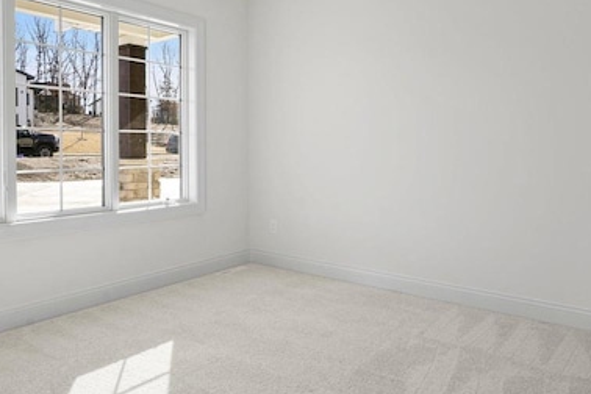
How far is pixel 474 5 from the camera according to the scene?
11.1ft

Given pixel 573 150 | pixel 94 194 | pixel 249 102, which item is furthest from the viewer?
pixel 249 102

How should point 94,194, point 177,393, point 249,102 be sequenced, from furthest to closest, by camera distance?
point 249,102 → point 94,194 → point 177,393

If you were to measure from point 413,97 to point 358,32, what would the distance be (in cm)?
73

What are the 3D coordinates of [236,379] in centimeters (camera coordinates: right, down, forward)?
(-28, 87, 252)

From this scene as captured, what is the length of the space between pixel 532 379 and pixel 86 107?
10.6 feet

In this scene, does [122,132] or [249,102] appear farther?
[249,102]

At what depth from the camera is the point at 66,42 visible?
3466 millimetres

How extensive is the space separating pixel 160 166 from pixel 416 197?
2.06 meters

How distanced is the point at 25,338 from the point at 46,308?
324mm

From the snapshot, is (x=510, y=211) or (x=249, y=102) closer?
(x=510, y=211)

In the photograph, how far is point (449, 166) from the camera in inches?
142

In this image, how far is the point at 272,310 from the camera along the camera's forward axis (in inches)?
138

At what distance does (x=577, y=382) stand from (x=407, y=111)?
6.72ft

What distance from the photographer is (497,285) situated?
11.4 feet

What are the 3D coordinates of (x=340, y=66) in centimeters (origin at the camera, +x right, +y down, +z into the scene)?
(37, -108, 410)

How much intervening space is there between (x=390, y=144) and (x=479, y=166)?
70cm

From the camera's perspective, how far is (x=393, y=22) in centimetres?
377

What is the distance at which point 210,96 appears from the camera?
4.37 m

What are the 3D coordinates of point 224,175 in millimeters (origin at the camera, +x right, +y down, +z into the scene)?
(-638, -198, 4575)

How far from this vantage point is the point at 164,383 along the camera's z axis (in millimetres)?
2478

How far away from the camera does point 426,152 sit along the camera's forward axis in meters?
3.70

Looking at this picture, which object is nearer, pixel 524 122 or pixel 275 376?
pixel 275 376
